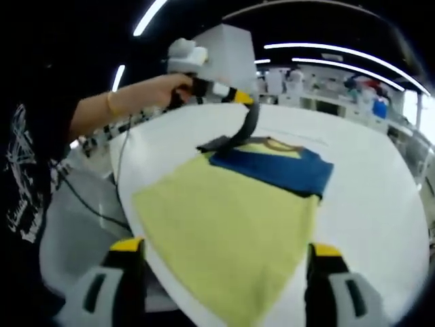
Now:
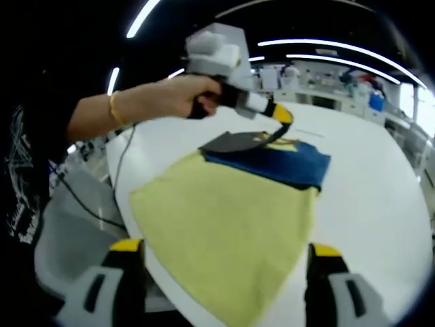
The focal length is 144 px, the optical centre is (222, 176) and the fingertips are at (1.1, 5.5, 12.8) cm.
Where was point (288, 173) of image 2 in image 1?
[290, 180]
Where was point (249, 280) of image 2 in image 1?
[251, 283]
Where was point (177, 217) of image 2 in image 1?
[181, 220]
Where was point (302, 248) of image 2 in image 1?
[302, 254]
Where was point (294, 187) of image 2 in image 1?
[296, 194]
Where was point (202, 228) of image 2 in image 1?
[206, 231]
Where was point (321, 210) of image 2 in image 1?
[322, 218]
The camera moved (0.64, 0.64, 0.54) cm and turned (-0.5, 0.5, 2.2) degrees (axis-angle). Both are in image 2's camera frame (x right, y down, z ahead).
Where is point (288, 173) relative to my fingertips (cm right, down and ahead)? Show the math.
Match in image 1: (290, 180)
Lens distortion: small
Without the rotation = (290, 180) rotated by (0.5, -0.5, -2.2) degrees = (289, 176)
Parallax in y = 176 - 173 = 3 px, too small to triangulate
Estimated depth ≈ 26.9 cm
Right of the camera ≈ 13.3 cm
Down from the camera ≈ -0.5 cm
From the fingertips = (right, down, depth) - fingertips = (13.3, -0.5, 26.9) - (1.1, 5.5, 12.8) = (12.2, -6.0, 14.1) cm
Between the fingers? no
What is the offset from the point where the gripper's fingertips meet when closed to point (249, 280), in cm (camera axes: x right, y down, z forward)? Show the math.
Match in image 1: (251, 283)
Lens distortion: too large to triangulate
Estimated depth ≈ 13.3 cm
Right of the camera ≈ 3.1 cm
Down from the camera ≈ 12.2 cm
From the fingertips = (right, down, depth) - fingertips = (3.1, 12.2, 13.3) - (1.1, 5.5, 12.8) = (2.0, 6.7, 0.5) cm
Between the fingers? no
